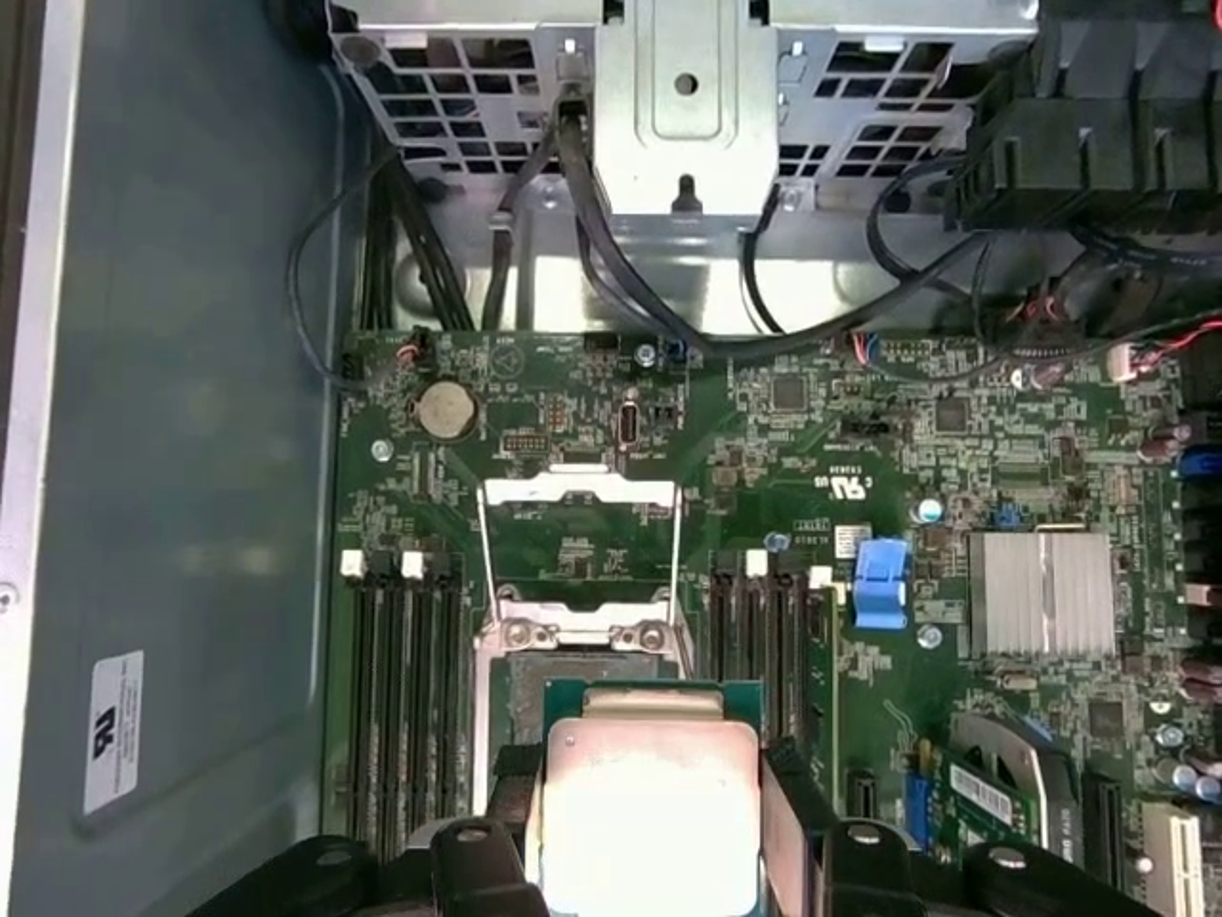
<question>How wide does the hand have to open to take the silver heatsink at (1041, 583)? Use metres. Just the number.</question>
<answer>0.05</answer>
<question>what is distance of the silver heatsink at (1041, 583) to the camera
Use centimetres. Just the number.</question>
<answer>25</answer>
